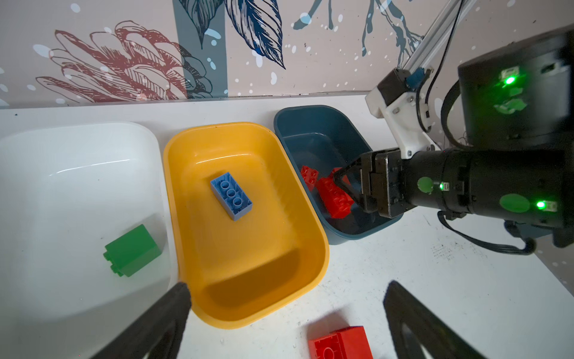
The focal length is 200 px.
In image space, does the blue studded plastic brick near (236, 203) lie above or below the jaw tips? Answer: above
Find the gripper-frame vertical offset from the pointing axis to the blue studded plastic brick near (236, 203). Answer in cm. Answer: down 8.1 centimeters
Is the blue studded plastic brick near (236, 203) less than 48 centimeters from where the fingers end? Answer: yes
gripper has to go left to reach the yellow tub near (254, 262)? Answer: yes
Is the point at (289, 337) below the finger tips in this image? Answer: yes
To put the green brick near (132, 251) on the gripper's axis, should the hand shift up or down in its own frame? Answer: down
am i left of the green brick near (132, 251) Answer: no
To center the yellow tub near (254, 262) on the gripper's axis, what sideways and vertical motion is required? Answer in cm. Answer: left 4.0 centimeters, down 13.4 centimeters
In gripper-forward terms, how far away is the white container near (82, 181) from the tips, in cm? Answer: ~18.3 centimeters
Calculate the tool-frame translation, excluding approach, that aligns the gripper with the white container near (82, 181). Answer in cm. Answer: left 27.3 centimeters, down 4.2 centimeters
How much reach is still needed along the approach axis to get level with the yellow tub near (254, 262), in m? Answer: ~0.135 meters
